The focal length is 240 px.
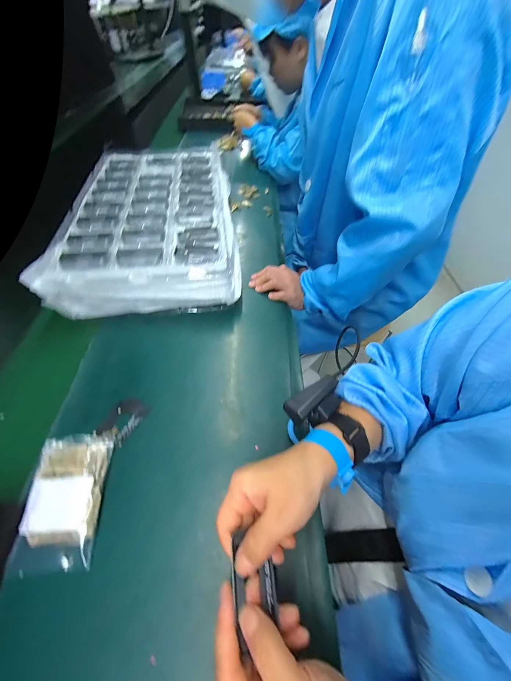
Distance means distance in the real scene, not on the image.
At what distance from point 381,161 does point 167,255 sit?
13.53 inches

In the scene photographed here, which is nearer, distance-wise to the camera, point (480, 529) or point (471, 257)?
point (480, 529)

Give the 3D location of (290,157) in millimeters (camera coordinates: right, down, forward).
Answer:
(113, -582, 778)

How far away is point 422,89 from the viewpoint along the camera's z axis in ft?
0.89

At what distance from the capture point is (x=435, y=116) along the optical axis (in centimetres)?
28.6

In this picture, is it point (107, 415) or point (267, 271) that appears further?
point (267, 271)

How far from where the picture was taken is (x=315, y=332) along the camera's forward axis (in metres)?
0.69

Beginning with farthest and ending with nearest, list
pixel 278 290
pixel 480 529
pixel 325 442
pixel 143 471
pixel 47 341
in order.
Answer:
pixel 47 341, pixel 278 290, pixel 143 471, pixel 325 442, pixel 480 529

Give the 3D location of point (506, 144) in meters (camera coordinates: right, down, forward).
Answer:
(1.141, -0.893, 1.113)

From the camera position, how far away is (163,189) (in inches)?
21.81

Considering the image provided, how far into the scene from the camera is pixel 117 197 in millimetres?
532

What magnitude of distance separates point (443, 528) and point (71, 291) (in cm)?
54.2

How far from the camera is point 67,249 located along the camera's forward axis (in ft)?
1.37

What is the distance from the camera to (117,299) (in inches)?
16.30

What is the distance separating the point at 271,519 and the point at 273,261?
1.699 feet

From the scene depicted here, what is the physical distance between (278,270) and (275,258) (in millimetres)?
108

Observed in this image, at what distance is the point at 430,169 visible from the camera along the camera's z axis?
0.32 meters

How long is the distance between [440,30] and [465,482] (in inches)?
16.99

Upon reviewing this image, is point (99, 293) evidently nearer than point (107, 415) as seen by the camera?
No

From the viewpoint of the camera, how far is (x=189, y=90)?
122.7 centimetres

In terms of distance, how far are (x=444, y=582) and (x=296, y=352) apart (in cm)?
30.2

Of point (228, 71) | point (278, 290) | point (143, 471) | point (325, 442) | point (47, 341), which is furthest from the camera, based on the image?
point (228, 71)

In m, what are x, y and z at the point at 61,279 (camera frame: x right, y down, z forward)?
(-0.304, -0.095, 0.383)
